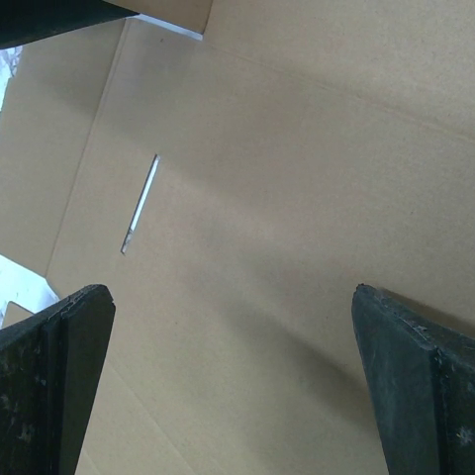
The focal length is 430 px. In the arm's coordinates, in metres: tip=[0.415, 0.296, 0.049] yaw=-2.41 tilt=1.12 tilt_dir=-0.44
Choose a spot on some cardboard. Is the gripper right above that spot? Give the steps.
Cardboard: at (321, 195)
Going straight down, the gripper lands at: (284, 292)
Offset right in the image ≈ 0.019 m
Offset up in the image ≈ 0.037 m
Image right, in the arm's axes = (cos(yaw), sin(yaw)) = (cos(-2.41), sin(-2.41)) = (-0.744, -0.668)
Image up, in the arm's axes = (-sin(yaw), cos(yaw)) = (0.668, -0.744)
Move = offset right · image right + offset up · image up = 0.019 · (-0.744, -0.668) + 0.037 · (0.668, -0.744) = (0.011, -0.040) m
New position = tip + move = (0.415, 0.296) + (0.011, -0.040) = (0.426, 0.256) m
Length of the move = √(0.011² + (-0.040)²) = 0.041 m
Lined up (within 0.02 m)? 0.041 ≥ 0.02, so no
